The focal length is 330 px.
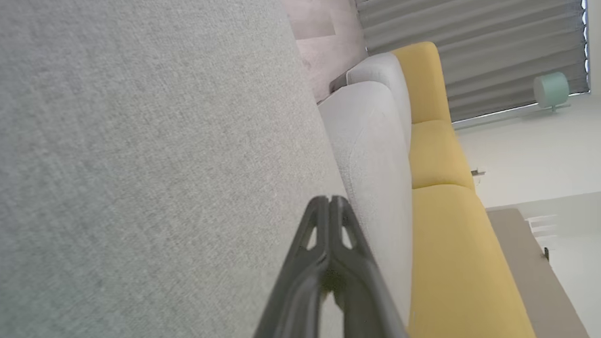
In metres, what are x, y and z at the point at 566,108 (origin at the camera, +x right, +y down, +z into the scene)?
(2.448, -0.564, 2.819)

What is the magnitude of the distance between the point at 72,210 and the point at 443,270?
113.8 cm

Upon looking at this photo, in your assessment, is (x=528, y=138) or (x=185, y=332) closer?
(x=185, y=332)

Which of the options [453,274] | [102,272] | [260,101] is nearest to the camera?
[102,272]

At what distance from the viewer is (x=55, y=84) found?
0.127m

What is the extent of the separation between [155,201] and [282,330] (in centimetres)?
11.4

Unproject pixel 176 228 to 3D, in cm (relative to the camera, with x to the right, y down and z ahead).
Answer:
(-5.9, 2.9, 16.2)

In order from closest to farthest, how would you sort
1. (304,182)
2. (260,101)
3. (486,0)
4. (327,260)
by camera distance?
(327,260)
(260,101)
(304,182)
(486,0)

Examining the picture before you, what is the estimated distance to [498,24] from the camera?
9.894ft

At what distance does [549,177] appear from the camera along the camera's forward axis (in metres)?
1.890

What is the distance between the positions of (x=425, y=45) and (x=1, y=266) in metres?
2.909

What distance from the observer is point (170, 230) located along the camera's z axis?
0.521ft

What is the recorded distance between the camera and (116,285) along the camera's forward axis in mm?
132

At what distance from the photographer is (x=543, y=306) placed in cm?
114.5

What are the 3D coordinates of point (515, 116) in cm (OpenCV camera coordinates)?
(208.3, -51.3, 303.8)

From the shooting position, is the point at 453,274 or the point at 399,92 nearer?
the point at 453,274

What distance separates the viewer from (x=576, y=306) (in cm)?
135.9

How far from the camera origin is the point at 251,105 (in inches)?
9.75

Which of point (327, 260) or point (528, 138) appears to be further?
point (528, 138)

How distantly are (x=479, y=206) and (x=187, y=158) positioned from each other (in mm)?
1540

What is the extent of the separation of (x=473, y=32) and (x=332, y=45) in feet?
6.221

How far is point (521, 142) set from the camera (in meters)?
2.467

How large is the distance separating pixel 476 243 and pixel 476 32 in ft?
8.994
